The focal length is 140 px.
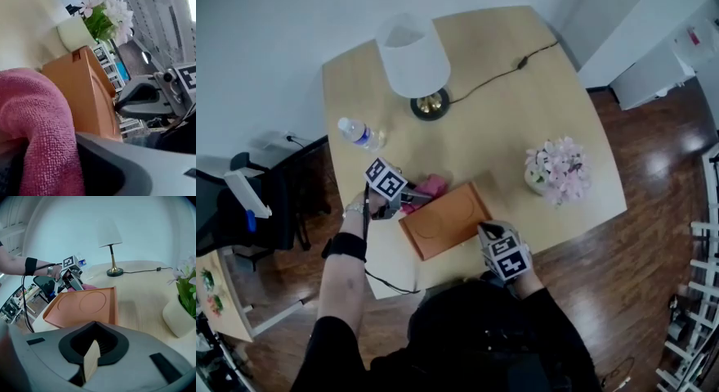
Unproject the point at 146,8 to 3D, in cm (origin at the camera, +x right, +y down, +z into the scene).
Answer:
(185.1, -289.1, 425.3)

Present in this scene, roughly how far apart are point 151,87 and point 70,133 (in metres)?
0.23

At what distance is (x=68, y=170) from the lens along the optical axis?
3.45 inches

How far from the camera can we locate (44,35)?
0.848 ft

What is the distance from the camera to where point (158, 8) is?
3859 mm

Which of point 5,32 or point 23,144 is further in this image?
point 5,32

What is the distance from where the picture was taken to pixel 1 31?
134 millimetres

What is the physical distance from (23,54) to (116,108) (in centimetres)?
17.9

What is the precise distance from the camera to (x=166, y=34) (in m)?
4.40

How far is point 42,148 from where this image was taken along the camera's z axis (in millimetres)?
81

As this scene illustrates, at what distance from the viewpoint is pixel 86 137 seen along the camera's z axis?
104mm

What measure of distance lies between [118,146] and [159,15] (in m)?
5.16

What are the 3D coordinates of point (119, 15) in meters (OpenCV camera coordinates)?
(0.063, -0.200, 0.316)

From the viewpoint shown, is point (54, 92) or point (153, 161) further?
point (54, 92)

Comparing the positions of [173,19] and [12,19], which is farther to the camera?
[173,19]

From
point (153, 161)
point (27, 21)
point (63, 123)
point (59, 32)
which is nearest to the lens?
point (153, 161)

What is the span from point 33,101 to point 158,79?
0.880 ft

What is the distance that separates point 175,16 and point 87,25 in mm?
4487

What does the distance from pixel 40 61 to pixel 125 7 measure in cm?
27.5

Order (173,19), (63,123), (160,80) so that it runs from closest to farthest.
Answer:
(63,123) → (160,80) → (173,19)

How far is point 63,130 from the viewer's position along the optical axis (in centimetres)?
9.4

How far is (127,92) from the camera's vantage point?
271mm

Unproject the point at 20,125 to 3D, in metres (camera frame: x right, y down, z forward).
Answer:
(-0.054, 0.023, 0.092)
